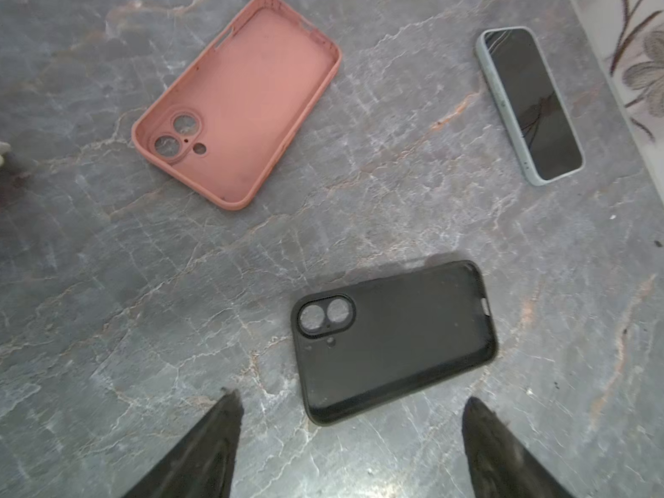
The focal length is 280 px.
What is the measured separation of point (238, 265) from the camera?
7.27 inches

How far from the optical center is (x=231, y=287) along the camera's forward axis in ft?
0.596

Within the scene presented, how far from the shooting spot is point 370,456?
0.598ft

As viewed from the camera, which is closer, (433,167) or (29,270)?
(29,270)

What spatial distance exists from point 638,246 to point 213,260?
41.2 cm

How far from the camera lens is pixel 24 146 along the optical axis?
17.1 cm

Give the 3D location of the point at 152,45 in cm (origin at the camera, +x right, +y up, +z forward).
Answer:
(-11.9, 12.7, 19.8)

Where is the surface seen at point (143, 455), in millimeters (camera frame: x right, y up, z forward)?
(-98, -101, 157)

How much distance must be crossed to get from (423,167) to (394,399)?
16.7 centimetres

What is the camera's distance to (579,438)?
0.220m

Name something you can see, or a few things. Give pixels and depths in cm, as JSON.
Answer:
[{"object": "pale case", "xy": [530, 101], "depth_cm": 26.3}, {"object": "black phone case", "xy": [394, 340], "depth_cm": 19.6}, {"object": "pink case", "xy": [244, 107], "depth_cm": 20.2}]

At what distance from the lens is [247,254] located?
0.187m

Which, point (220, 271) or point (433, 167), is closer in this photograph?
point (220, 271)

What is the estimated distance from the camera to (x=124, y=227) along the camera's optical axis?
175 mm

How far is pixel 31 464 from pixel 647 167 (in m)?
0.572

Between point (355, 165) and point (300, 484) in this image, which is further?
point (355, 165)

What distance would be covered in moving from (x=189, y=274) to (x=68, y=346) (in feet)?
0.211

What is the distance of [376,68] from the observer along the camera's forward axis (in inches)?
9.37
